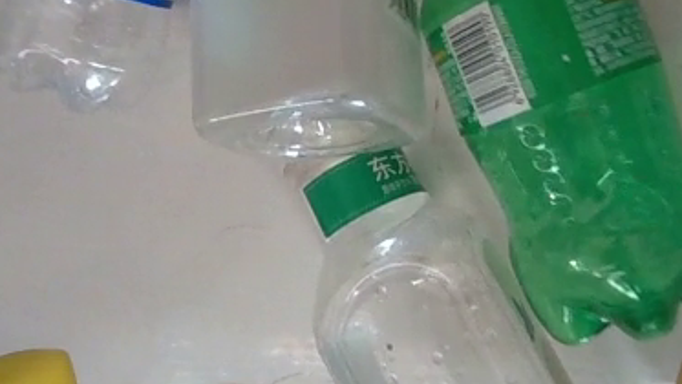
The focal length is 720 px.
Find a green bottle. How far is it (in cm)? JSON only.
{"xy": [534, 22], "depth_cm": 18.6}
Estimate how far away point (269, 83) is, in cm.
18.2
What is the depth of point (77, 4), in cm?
25.4
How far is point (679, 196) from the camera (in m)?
0.187
